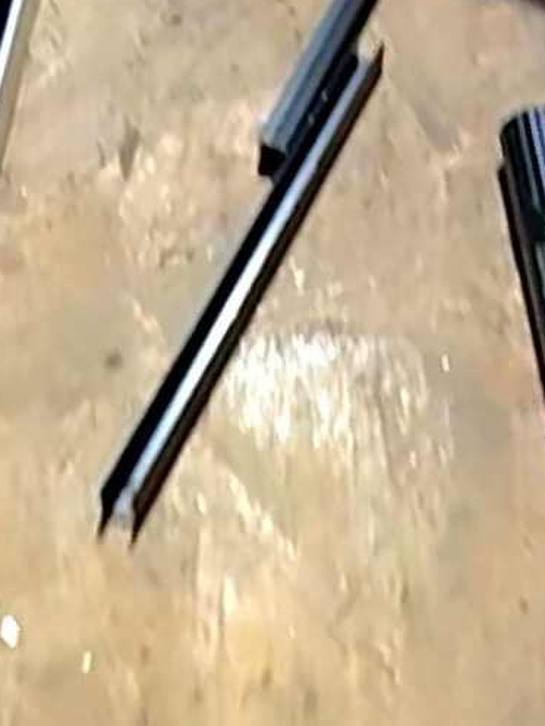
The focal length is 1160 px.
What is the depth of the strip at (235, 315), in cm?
33.2
